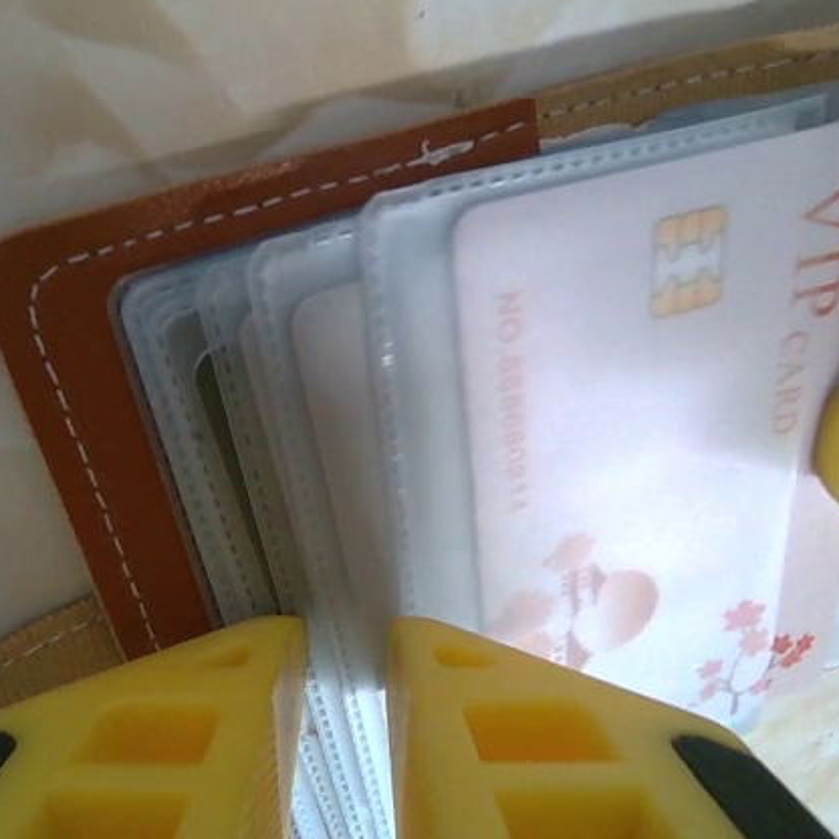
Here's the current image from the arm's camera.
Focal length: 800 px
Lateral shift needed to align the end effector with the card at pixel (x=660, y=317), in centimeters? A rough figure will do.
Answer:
3 centimeters to the right
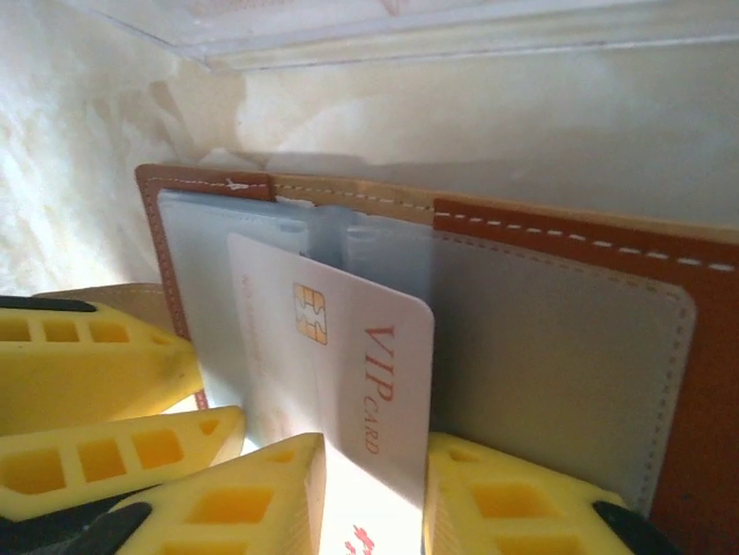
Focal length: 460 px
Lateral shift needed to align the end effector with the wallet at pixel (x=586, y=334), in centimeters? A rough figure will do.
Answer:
3 centimeters to the right
